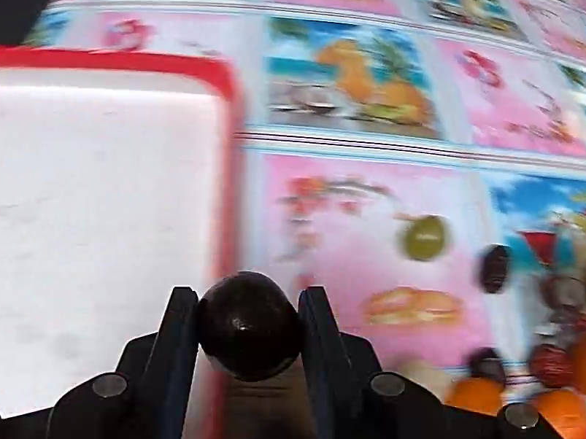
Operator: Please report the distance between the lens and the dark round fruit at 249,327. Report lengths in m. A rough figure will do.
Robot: around 0.11 meters
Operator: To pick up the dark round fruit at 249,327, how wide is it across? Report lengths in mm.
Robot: around 25 millimeters
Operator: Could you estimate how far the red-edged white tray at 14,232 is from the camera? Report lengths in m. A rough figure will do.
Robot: around 0.21 meters
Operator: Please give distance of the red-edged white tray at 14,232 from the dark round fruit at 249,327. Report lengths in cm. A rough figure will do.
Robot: around 16 centimeters
